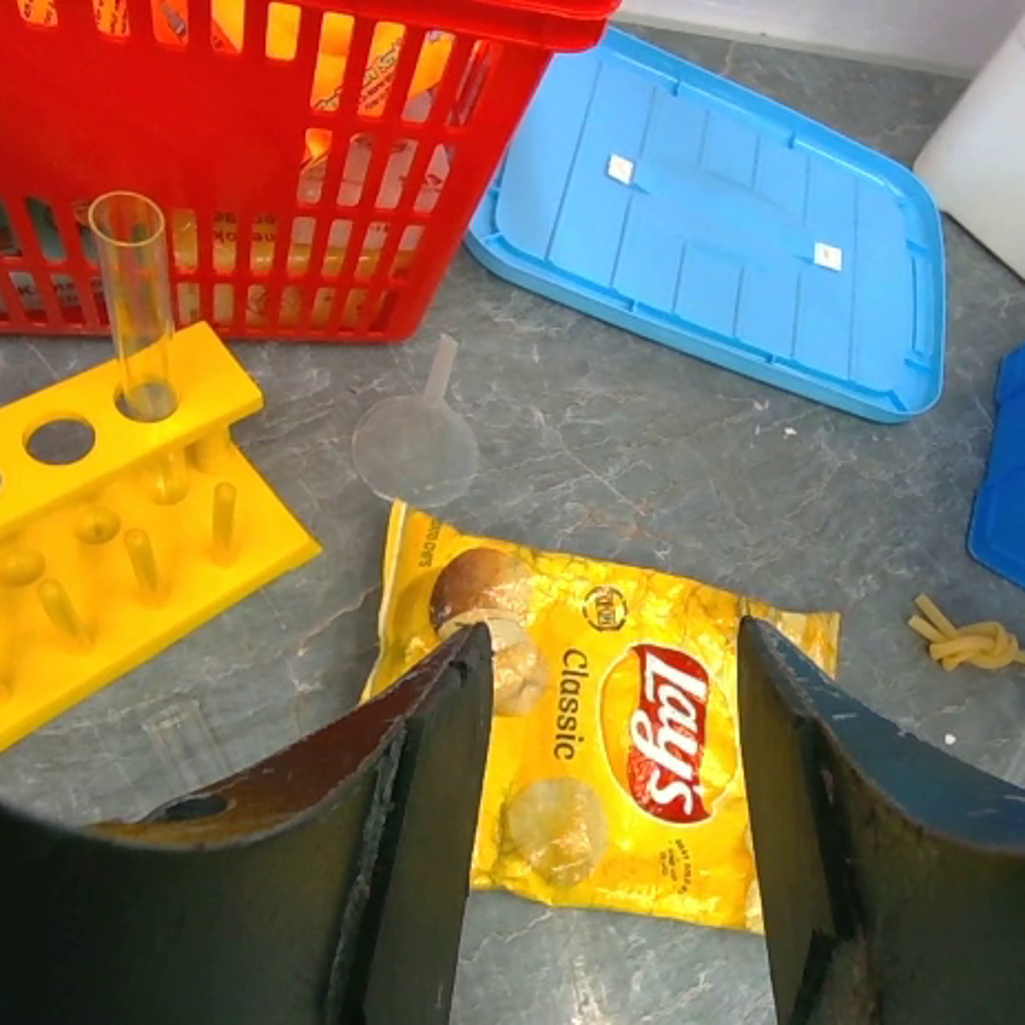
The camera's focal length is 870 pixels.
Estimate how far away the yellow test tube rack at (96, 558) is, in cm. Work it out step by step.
Real size ≈ 11.2 cm
Opposite edges: (4, 408), (118, 673)
Size in pixels = √((118 − 4)² + (673 − 408)²) = 288 px
Depth = focal length × real size ÷ size in pixels = 870 × 11.2 ÷ 288 = 33.8 cm
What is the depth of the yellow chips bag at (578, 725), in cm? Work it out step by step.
Real size ≈ 16.2 cm
Opposite edges: (535, 897), (619, 564)
Size in pixels = √((619 − 535)² + (897 − 564)²) = 343 px
Depth = focal length × real size ÷ size in pixels = 870 × 16.2 ÷ 343 = 41.1 cm
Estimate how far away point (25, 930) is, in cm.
3.8
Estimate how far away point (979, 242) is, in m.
0.691
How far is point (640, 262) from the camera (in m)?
0.541
